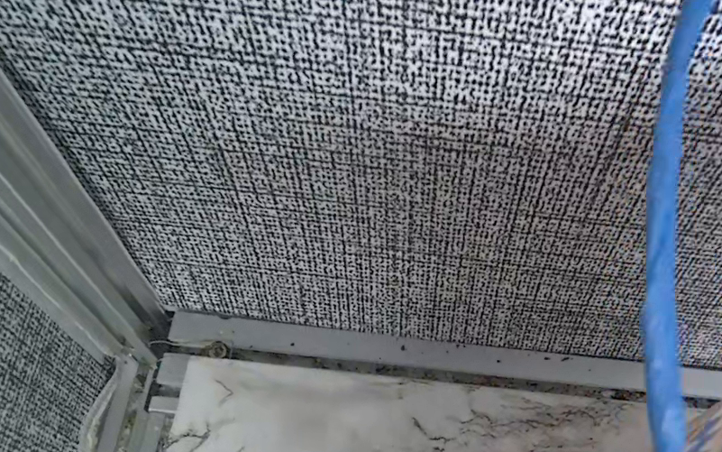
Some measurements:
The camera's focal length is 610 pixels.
Between the surface at (499, 58) and the surface at (506, 305), the greater distance from the camera belongs to the surface at (506, 305).
The camera sees the surface at (172, 333) at a depth of 41.4cm.
The surface at (518, 327) and the surface at (147, 301) are 24.0cm apart.
From the lens, the surface at (147, 301) is about 40.6cm away.
The distance from the camera to the surface at (518, 327) is 39.8cm.
In this image, the depth of the surface at (385, 346) is roughly 41.4cm.
The surface at (53, 355) sits 39.4cm from the camera.
The straight-line distance between the surface at (499, 58) and the surface at (172, 333) is 27.0cm.
